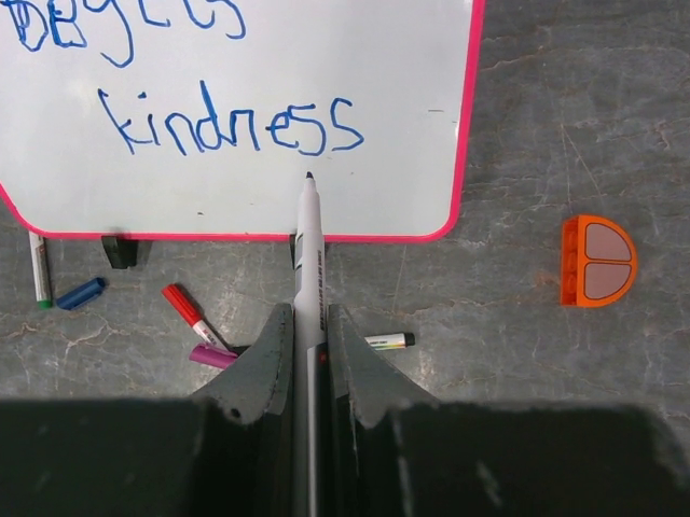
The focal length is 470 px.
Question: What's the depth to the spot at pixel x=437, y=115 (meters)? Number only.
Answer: 0.277

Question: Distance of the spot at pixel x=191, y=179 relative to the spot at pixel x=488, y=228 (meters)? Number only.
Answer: 0.226

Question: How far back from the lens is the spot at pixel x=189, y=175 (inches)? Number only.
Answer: 12.8

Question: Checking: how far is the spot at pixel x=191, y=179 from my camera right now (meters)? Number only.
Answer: 0.326

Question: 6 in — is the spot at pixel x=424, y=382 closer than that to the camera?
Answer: nope

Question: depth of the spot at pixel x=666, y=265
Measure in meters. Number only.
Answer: 0.352

